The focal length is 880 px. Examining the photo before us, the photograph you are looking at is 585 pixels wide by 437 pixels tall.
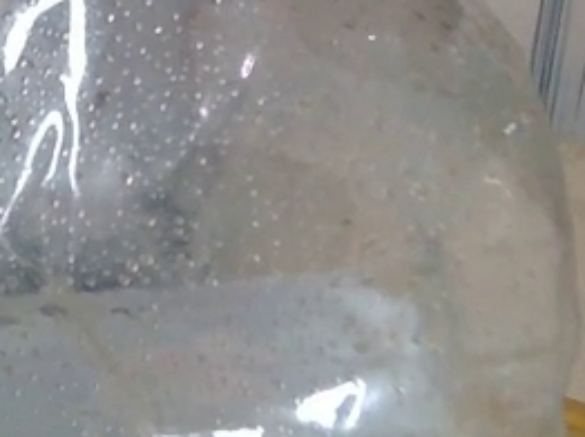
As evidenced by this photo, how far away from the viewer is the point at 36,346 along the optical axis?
0.056m

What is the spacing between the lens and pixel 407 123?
0.060 metres

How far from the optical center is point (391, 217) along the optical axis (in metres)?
0.059

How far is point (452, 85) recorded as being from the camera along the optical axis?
0.205ft

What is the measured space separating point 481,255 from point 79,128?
0.093 feet

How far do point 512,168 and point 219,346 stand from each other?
0.080 feet

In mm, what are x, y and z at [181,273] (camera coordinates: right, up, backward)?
(-7, -3, -56)

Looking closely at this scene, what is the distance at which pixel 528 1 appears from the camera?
719mm

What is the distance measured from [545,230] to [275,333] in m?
0.022

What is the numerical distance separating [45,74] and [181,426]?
0.024 meters

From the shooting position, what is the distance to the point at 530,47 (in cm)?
75.1

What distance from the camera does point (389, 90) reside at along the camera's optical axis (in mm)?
60

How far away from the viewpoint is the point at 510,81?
0.068m

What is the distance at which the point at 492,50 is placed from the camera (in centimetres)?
6.8

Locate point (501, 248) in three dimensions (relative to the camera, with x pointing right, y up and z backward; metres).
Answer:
(0.014, -0.002, -0.063)

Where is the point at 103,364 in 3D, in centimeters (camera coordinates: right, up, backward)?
(-1.2, -0.9, -5.5)
